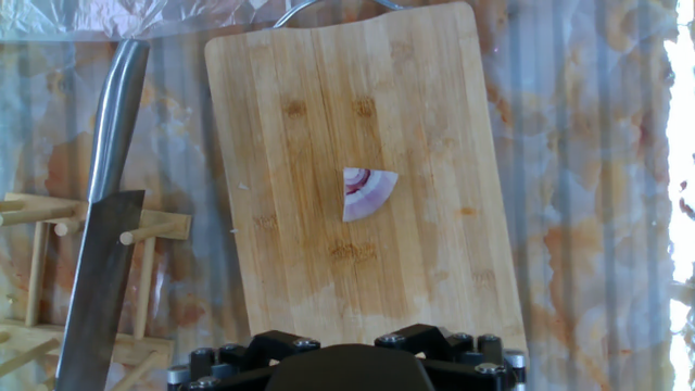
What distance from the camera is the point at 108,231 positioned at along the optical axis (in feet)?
1.211

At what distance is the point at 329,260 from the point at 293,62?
17.5 centimetres

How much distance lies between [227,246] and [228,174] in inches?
2.62

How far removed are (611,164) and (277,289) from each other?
32.4 cm

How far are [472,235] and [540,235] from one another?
0.069 m

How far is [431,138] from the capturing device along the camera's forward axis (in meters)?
0.430

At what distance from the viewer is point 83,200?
1.446 ft

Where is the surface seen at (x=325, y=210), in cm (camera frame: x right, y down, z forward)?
(-2.3, 0.7, 42.9)

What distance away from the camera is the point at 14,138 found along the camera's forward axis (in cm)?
44.0

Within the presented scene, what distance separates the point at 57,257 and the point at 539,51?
47.3cm

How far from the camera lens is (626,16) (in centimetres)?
44.7

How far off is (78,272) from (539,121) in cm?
39.7

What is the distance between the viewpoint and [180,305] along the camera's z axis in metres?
0.445

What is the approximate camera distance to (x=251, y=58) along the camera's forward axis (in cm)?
42.5

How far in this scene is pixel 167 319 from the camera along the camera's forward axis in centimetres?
44.5

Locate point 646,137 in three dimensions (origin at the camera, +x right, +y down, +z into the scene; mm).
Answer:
(271, -60, 452)

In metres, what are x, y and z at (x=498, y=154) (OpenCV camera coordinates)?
(0.135, -0.044, 0.449)

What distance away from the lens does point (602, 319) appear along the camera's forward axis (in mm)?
453
